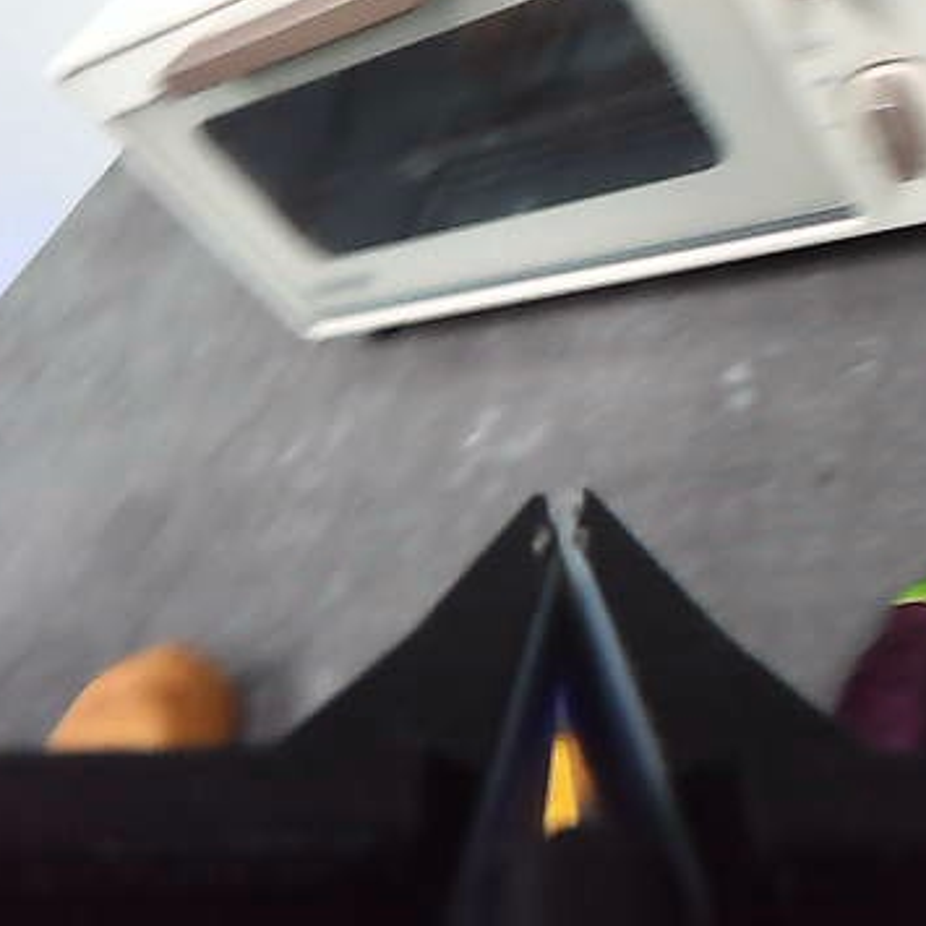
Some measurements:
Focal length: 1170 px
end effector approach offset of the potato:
22.2 cm
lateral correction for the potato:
Left
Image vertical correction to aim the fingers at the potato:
Down
